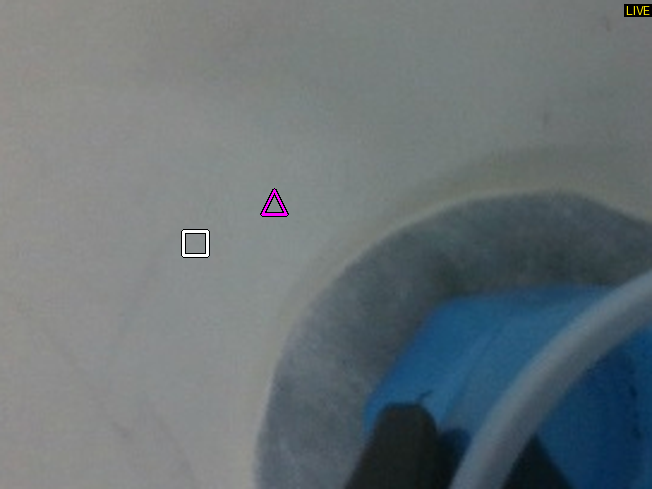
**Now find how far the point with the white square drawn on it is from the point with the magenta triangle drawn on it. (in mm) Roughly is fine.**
14 millimetres

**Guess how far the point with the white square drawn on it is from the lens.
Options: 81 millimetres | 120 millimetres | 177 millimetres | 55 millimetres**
177 millimetres

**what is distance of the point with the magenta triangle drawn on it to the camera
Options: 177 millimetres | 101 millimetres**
177 millimetres

